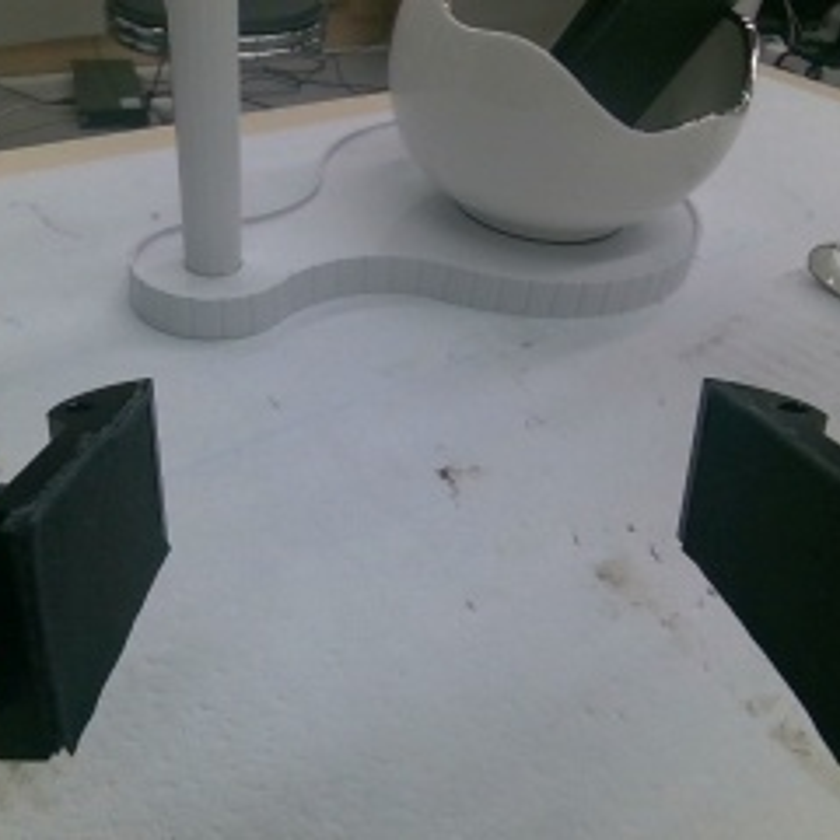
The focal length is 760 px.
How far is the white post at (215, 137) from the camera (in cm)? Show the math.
Real span: about 1.9 cm
Edge pixels: (178, 139), (241, 136)
Span in pixels = sqrt((241 - 178)^2 + (139 - 136)^2) = 63 px
Depth = focal length * real span / span in pixels = 760 * 1.9 / 63 = 22.9 cm
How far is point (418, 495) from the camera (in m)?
0.209
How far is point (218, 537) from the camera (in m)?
0.193
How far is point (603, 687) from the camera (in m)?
0.170
